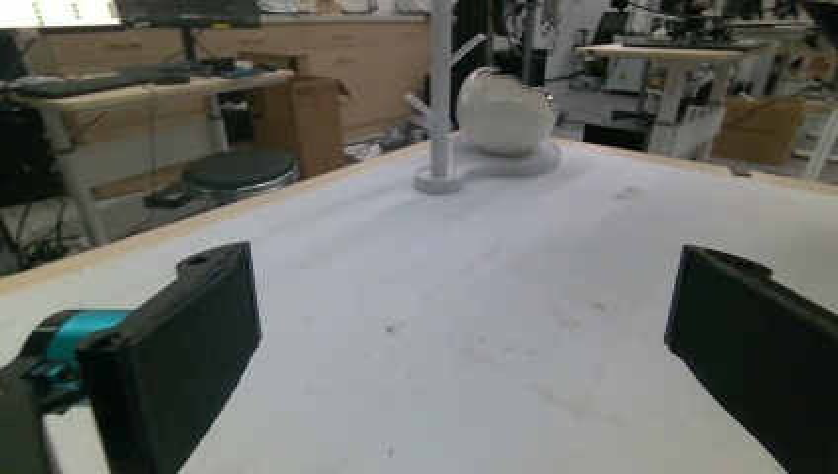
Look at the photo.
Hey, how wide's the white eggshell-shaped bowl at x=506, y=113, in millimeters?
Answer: About 126 millimeters across.
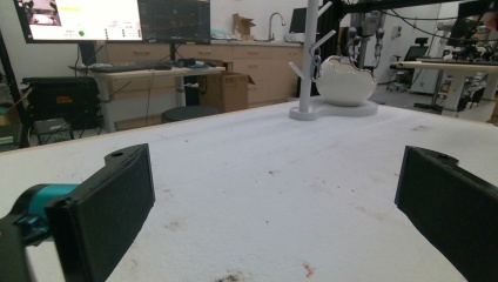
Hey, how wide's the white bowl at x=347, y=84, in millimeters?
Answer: About 114 millimeters across.
